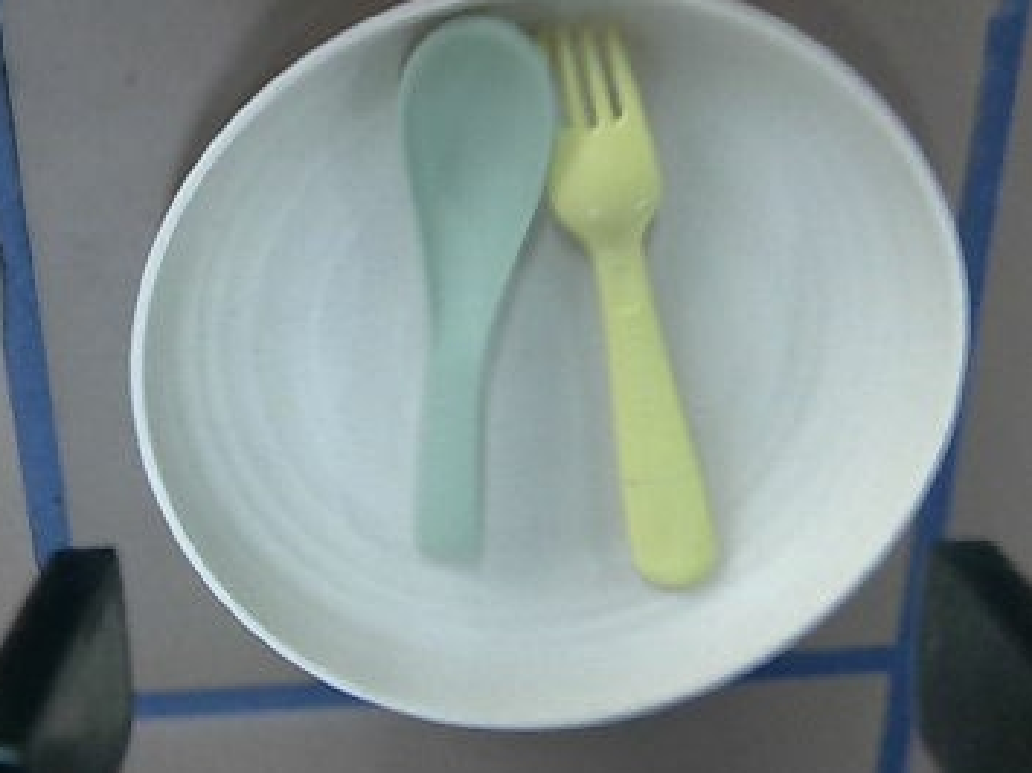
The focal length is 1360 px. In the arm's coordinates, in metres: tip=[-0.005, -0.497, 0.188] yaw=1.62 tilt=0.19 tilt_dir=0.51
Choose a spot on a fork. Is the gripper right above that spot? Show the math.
Fork: pixel (603, 181)
Spot straight below the gripper: (425, 164)
Gap right in the image ≈ 0.041 m
Gap up in the image ≈ -0.005 m
Image right, in the arm's axes = (cos(yaw), sin(yaw)) = (cos(1.62), sin(1.62)) = (-0.049, 0.999)
Image up, in the arm's axes = (-sin(yaw), cos(yaw)) = (-0.999, -0.049)
Move = gap right × image right + gap up × image up = 0.041 × (-0.049, 0.999) + (-0.005) × (-0.999, -0.049) = (0.003, 0.041) m
New position = tip + move = (-0.005, -0.497) + (0.003, 0.041) = (-0.002, -0.456) m
Distance to move = √(0.003² + 0.041²) = 0.041 m
Lined up (within 0.02 m)? 0.041 ≥ 0.02, so no
